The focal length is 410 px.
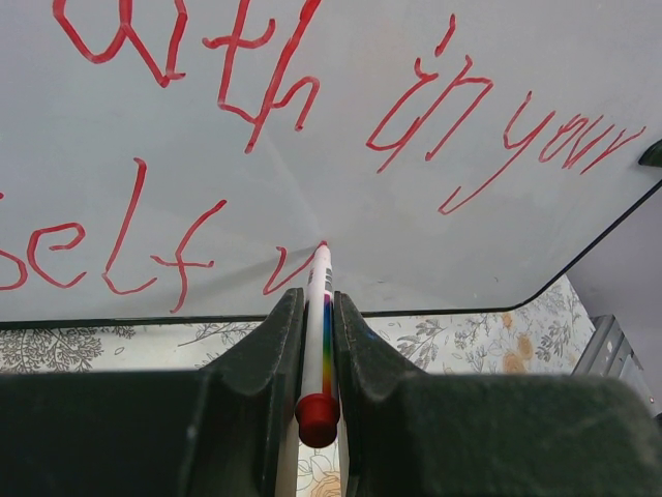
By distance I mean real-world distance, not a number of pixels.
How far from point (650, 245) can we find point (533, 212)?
456 mm

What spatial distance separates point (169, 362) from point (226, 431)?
0.686 ft

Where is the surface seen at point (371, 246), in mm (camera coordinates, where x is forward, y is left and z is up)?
(217, -26, 3)

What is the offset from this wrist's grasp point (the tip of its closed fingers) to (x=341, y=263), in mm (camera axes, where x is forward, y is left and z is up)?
(72, -12, 12)

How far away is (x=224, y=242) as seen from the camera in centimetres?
18.8

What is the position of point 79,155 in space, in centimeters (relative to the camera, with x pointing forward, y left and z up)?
(13.4, 8.1, 3.2)

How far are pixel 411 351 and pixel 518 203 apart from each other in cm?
17.0

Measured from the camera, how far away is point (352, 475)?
0.229ft

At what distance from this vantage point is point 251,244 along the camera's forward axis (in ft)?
0.638

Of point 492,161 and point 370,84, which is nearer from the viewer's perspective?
point 370,84

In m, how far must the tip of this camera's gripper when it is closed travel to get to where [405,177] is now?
0.073

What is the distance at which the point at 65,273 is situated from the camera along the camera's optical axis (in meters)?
0.171

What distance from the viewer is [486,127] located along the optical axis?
175 mm

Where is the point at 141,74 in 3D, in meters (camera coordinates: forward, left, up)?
(0.121, 0.055, 0.054)

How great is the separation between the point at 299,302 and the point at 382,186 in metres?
0.079

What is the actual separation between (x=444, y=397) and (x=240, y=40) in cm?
12.2

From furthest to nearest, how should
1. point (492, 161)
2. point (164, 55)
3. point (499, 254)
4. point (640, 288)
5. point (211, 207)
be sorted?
1. point (640, 288)
2. point (499, 254)
3. point (492, 161)
4. point (211, 207)
5. point (164, 55)

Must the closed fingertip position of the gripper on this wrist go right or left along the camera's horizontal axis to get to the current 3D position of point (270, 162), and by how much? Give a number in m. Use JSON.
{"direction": "left", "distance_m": 0.019}

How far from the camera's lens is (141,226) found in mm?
163

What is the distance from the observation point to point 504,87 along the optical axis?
0.163 m

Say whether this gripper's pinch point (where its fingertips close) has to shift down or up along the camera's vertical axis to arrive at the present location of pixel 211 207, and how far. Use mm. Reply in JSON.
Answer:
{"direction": "up", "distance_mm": 36}

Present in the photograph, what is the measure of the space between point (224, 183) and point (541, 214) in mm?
189

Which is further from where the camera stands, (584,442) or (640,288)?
(640,288)

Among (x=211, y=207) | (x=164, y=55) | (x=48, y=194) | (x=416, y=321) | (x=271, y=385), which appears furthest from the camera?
(x=416, y=321)

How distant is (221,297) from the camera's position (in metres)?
0.217

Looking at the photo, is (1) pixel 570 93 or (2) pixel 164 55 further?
(1) pixel 570 93

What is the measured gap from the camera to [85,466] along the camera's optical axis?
0.029 m
